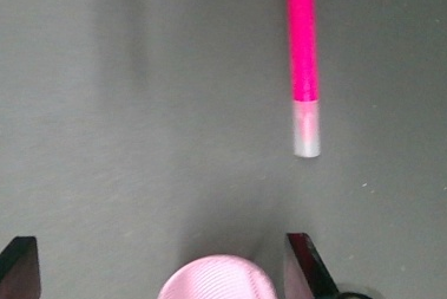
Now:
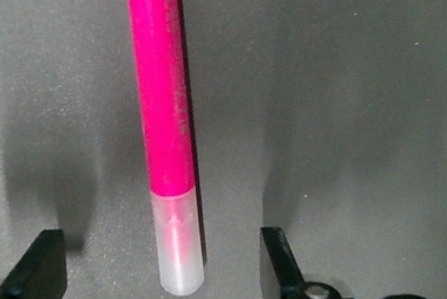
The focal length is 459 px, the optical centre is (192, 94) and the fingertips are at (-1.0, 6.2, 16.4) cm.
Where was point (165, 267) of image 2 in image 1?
[298, 142]
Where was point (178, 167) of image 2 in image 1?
[311, 84]
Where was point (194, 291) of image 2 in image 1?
[316, 155]
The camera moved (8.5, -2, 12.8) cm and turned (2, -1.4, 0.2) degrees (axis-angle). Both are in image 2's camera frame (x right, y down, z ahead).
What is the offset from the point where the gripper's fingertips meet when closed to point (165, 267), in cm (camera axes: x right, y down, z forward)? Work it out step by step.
Match in image 1: (298, 142)
Lens distortion: small
Corrected for the turn = (298, 142) rotated by (-2, 1.4, -0.2) degrees = (311, 158)
Parallax in x = 311 - 165 = 146 px
Pixels from centre = 311 - 192 = 119 px
Depth = (focal length × move right - pixels from centre × move ahead) / parallax = (459 × 8.5 - 119 × 12.8) / 146 = (3901.5 - 1523.2) / 146 = 2378.3 / 146 = 16.3 cm
Right of the camera = (x - centre x) × depth / focal length = (165 - 192) × 16.3 / 459 = -1.0 cm
Down from the camera = (y - centre y) × depth / focal length = (267 - 94) × 16.3 / 459 = 6.1 cm
From the fingertips = (right, down, depth) - fingertips = (-1.0, 6.1, 16.3) - (-1.0, 6.2, 16.4) = (0.0, -0.1, -0.1) cm
Between the fingers? yes
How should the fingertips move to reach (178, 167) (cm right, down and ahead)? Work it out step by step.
Match in image 1: (311, 84)
Lens distortion: small
Corrected for the turn = (311, 84) rotated by (-2, 1.4, -0.2) degrees = (323, 100)
Parallax in x = 323 - 178 = 145 px
Pixels from centre = 323 - 192 = 131 px
Depth = (focal length × move right - pixels from centre × move ahead) / parallax = (459 × 8.5 - 131 × 12.8) / 145 = (3901.5 - 1676.8) / 145 = 2224.7 / 145 = 15.3 cm
Right of the camera = (x - centre x) × depth / focal length = (178 - 192) × 15.3 / 459 = -0.5 cm
Down from the camera = (y - centre y) × depth / focal length = (167 - 94) × 15.3 / 459 = 2.4 cm
From the fingertips = (right, down, depth) - fingertips = (-0.5, 2.4, 15.3) - (-1.0, 6.2, 16.4) = (0.5, -3.8, -1.1) cm
Between the fingers? no
